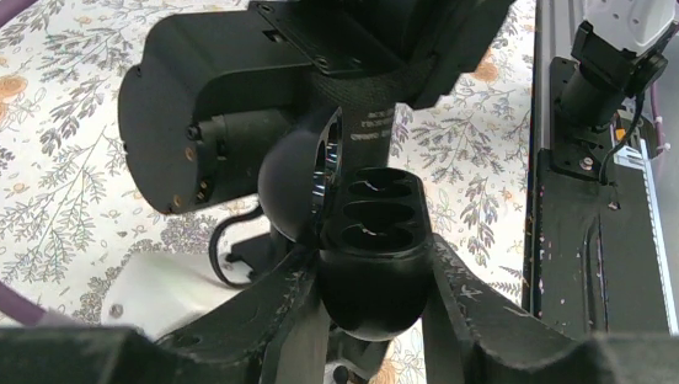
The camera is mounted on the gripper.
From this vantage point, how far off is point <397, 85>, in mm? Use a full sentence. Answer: Looking through the camera, point <397, 85> is about 210 mm away.
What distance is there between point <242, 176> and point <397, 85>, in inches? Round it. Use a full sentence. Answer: The Euclidean distance from point <242, 176> to point <397, 85> measures 3 in.
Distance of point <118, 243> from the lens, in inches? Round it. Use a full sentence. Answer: Point <118, 243> is at a depth of 18 in.
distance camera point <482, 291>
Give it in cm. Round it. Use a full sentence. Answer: Point <482, 291> lies at roughly 10 cm from the camera.
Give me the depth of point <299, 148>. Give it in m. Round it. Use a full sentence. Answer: Seen from the camera, point <299, 148> lies at a depth of 0.11 m.
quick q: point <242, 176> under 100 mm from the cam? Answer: no
